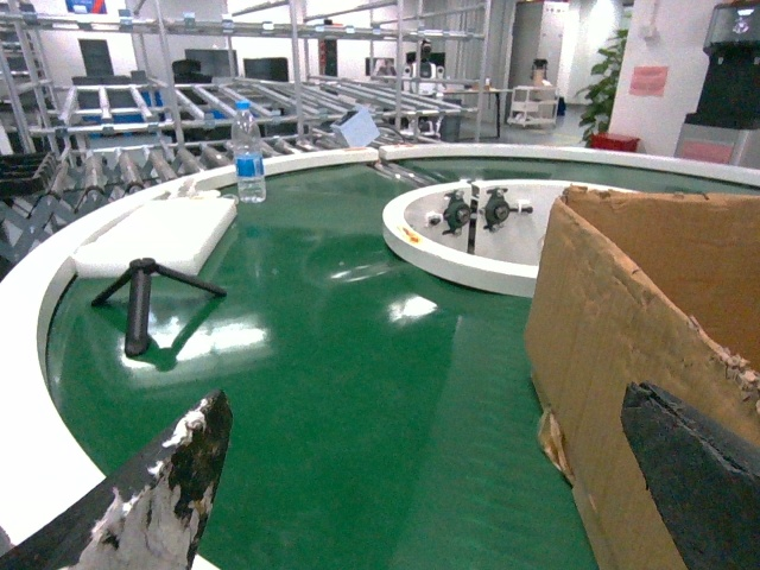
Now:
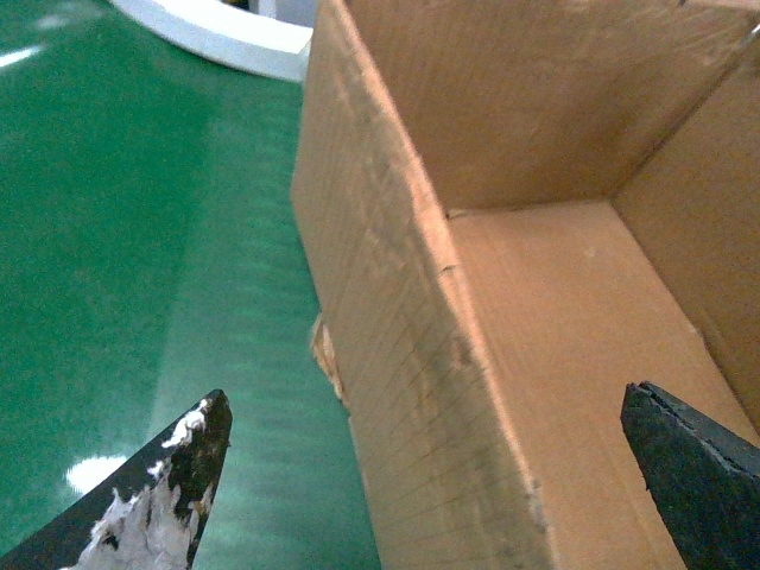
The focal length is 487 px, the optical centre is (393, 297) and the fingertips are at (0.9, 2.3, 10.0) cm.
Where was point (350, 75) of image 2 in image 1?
[572, 229]
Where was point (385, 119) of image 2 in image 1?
[595, 235]
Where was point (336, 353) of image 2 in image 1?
[561, 424]
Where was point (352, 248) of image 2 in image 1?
[576, 322]
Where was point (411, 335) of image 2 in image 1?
[621, 331]
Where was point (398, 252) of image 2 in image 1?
[607, 289]
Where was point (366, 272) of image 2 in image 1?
[586, 327]
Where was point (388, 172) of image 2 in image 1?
[598, 257]
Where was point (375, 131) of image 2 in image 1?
[589, 244]
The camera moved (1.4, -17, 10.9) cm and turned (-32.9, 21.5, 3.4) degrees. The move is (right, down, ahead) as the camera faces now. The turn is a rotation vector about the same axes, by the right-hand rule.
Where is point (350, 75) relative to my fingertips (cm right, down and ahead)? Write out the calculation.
In image 1: (572, 229)
Lens distortion: small
Corrected for the turn = (572, 229) rotated by (32.9, -21.5, -3.4) degrees = (385, -116)
Disparity in y = -116 - 75 = -191 px
Pixels from centre = -116 - 297 = -413 px
Depth = (focal length · move down - pixels from centre · move ahead) / disparity = (487 · (-17) - (-413) · 10.9) / (-191) = (-8279 - (-4501.7)) / (-191) = -3777.3 / (-191) = 19.8 cm
Right of the camera = (x - centre x) · depth / focal length = (350 - 393) · 19.8 / 487 = -1.7 cm
Down from the camera = (y - centre y) · depth / focal length = (75 - 297) · 19.8 / 487 = -9.0 cm
Offset = (right, down, depth) - fingertips = (-1.7, -9.0, 19.8) - (0.9, 2.3, 10.0) = (-2.6, -11.3, 9.8) cm
Is that point where the fingertips would close? no
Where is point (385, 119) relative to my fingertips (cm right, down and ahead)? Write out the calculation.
In image 1: (595, 235)
Lens distortion: small
Corrected for the turn = (595, 235) rotated by (32.9, -21.5, -3.4) degrees = (410, -103)
Disparity in y = -103 - 119 = -222 px
Pixels from centre = -103 - 297 = -400 px
Depth = (focal length · move down - pixels from centre · move ahead) / disparity = (487 · (-17) - (-400) · 10.9) / (-222) = (-8279 - (-4360)) / (-222) = -3919 / (-222) = 17.7 cm
Right of the camera = (x - centre x) · depth / focal length = (385 - 393) · 17.7 / 487 = -0.3 cm
Down from the camera = (y - centre y) · depth / focal length = (119 - 297) · 17.7 / 487 = -6.5 cm
Offset = (right, down, depth) - fingertips = (-0.3, -6.5, 17.7) - (0.9, 2.3, 10.0) = (-1.2, -8.8, 7.7) cm
Is that point where the fingertips would close? no
